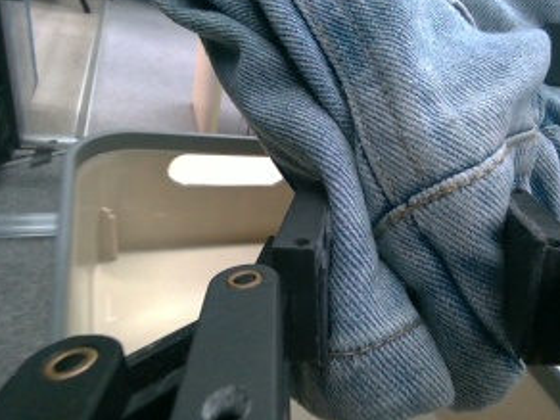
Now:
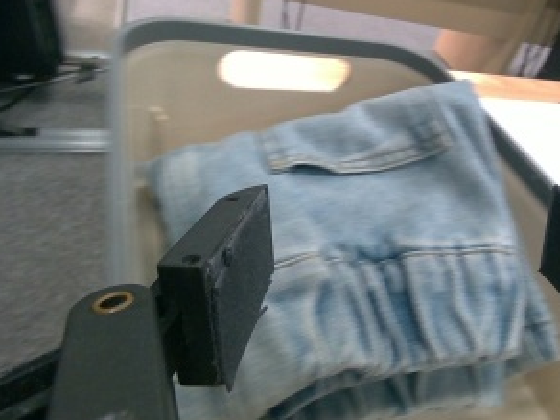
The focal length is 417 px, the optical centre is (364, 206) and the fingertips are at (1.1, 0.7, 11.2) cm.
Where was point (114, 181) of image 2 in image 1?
[61, 270]
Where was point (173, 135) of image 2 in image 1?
[120, 231]
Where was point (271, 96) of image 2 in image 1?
[217, 192]
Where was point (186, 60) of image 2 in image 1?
[135, 166]
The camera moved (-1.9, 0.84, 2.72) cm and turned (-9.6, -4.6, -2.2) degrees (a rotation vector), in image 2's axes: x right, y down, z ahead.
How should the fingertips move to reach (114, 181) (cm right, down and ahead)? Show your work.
In image 1: (61, 270)
Lens distortion: small
Without the rotation = (61, 270) rotated by (9.6, 4.6, 2.2) degrees = (111, 188)
Shift in y = 188 - 181 = 7 px, too small to triangulate
Estimated depth ~ 13.8 cm
Right of the camera = (x - centre x) * depth / focal length = (114 - 364) * 13.8 / 417 = -8.3 cm
Down from the camera = (y - centre y) * depth / focal length = (181 - 206) * 13.8 / 417 = -0.8 cm
From the fingertips = (right, down, depth) - fingertips = (-8.3, -0.8, 13.8) - (1.1, 0.7, 11.2) = (-9.4, -1.5, 2.6) cm
Between the fingers? no
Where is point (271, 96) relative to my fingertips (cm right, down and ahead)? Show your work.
In image 1: (217, 192)
Lens distortion: small
Without the rotation = (217, 192) rotated by (9.6, 4.6, 2.2) degrees = (253, 117)
Shift in y = 117 - 96 = 21 px
Pixels from centre = 117 - 206 = -89 px
Depth = (focal length * move down - pixels from centre * move ahead) / shift = (417 * 0.84 - (-89) * 2.72) / 21 = (350.28 - (-242.08)) / 21 = 592.36 / 21 = 28.2 cm
Right of the camera = (x - centre x) * depth / focal length = (271 - 364) * 28.2 / 417 = -6.3 cm
Down from the camera = (y - centre y) * depth / focal length = (96 - 206) * 28.2 / 417 = -7.4 cm
From the fingertips = (right, down, depth) - fingertips = (-6.3, -7.4, 28.2) - (1.1, 0.7, 11.2) = (-7.4, -8.1, 17.0) cm
Between the fingers? no
